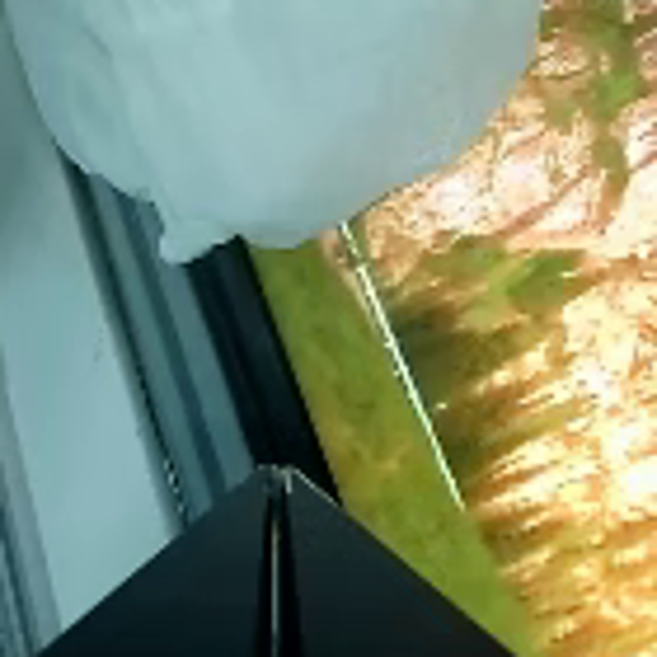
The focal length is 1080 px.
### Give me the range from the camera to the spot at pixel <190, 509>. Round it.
18 in

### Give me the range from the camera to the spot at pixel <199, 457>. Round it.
19 in

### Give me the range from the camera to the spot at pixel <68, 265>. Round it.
22 in

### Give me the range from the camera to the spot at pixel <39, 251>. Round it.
22 in

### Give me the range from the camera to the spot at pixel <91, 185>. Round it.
23 in

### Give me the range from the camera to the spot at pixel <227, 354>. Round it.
19 in

